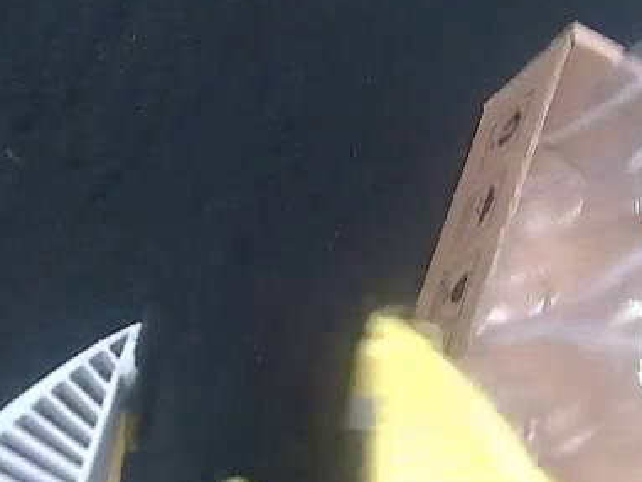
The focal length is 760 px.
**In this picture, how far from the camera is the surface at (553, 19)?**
32.7 cm

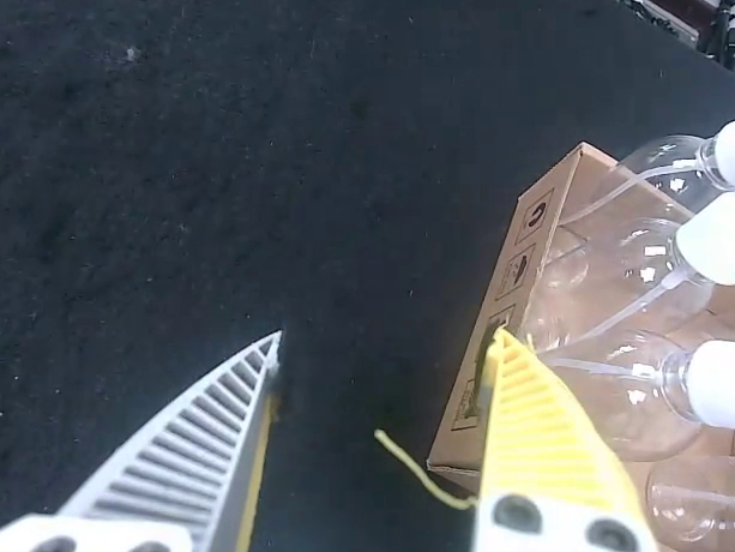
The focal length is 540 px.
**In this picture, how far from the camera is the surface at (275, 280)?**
23.8 cm

